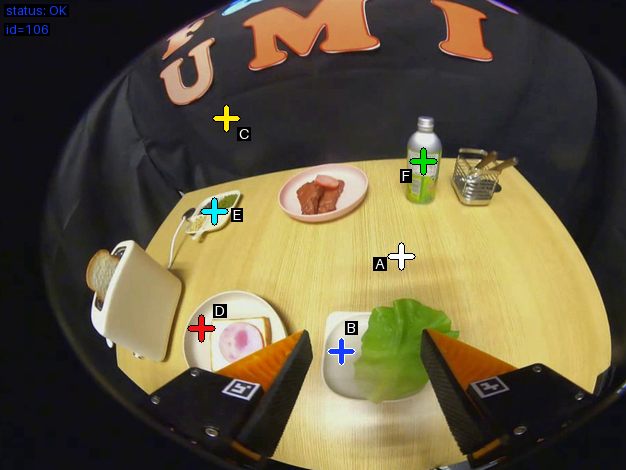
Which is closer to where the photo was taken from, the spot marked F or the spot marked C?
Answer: spot marked F
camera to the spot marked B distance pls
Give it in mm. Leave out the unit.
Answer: 246
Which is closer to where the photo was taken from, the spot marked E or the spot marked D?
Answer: spot marked D
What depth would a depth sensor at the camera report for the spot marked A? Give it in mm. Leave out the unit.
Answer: 322
